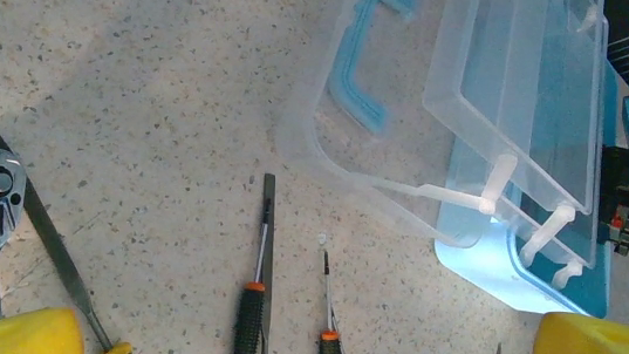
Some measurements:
### From the gripper, is the thin dark blade at pixel x=269, y=181 toward the right or left edge of the image?
A: left
B: right
A: left

### Does 0.08 m of forward motion overshoot the thin dark blade at pixel x=269, y=181, in terms of where the gripper's fingertips end up?
A: No
B: Yes
A: No

